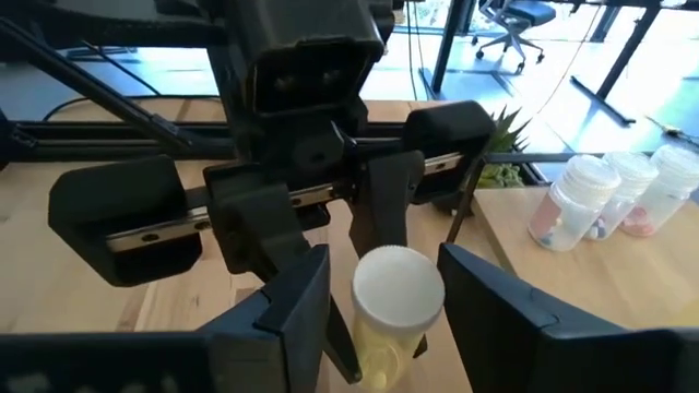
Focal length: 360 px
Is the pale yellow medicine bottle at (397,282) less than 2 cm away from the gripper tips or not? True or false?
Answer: true
